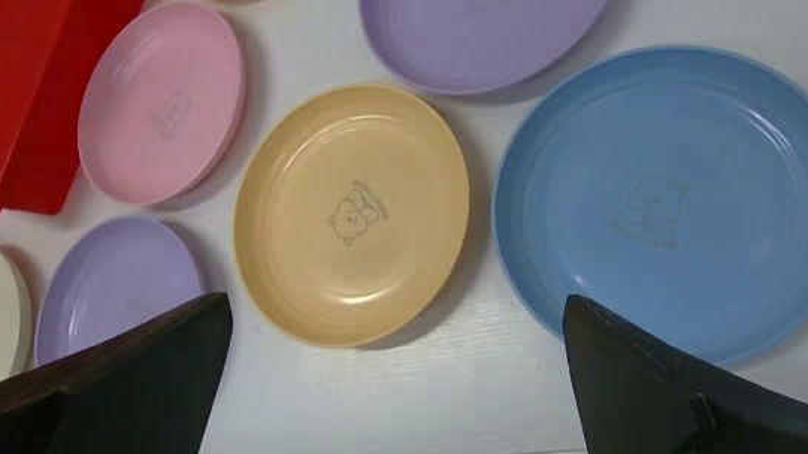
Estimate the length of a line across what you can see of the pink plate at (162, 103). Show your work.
Real span ≈ 20.0 cm
Edge pixels: (120, 201), (205, 8)
Apparent span = √((205 - 120)² + (201 - 8)²) = 211 px
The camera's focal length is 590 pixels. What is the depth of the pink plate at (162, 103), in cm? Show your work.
Depth = focal length × real span / apparent span = 590 × 20.0 / 211 = 55.9 cm
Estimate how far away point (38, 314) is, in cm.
54.2
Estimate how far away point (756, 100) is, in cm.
34.9
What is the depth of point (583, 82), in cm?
38.2
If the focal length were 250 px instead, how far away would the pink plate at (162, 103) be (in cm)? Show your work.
Depth = focal length × real span / apparent span = 250 × 20.0 / 211 = 23.7 cm
